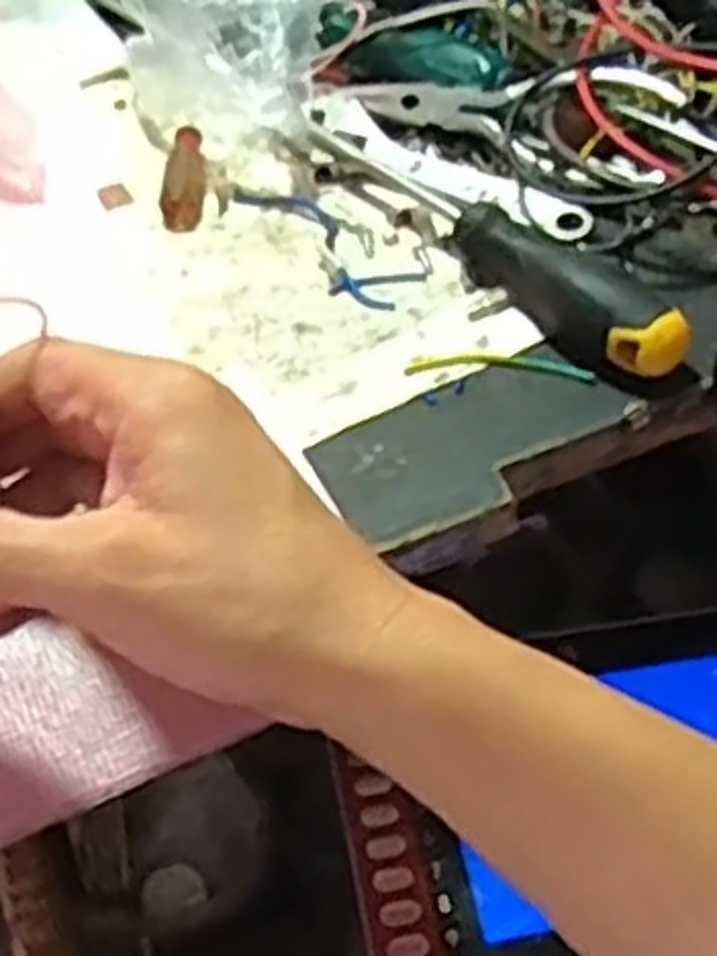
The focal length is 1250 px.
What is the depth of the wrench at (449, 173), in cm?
50.3
